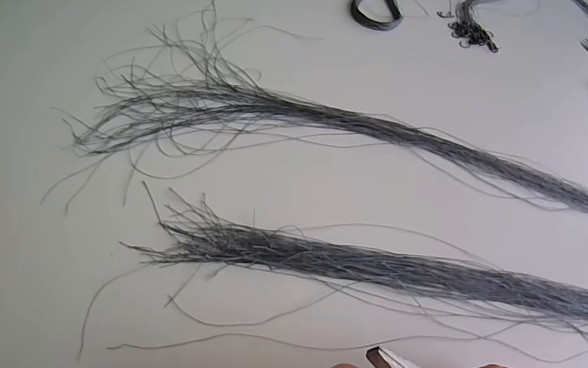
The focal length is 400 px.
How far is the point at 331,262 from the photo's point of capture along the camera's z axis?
0.20m

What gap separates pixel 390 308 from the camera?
197 mm

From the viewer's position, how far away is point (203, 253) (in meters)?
0.20

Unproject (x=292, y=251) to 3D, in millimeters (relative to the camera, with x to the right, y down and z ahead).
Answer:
(-1, 35, 205)

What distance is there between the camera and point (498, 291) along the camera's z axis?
0.670 feet

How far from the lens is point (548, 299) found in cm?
20.0

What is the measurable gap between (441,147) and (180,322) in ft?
0.61

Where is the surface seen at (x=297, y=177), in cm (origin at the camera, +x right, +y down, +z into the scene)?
(0.2, -0.4, 23.1)

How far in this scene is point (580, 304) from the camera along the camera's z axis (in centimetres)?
19.9

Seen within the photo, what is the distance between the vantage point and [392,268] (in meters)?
0.20

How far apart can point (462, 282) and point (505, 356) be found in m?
0.05

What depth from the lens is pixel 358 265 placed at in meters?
0.20

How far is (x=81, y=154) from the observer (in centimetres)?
23.3

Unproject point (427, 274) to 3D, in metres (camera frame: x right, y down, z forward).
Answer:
(0.072, 0.048, 0.205)
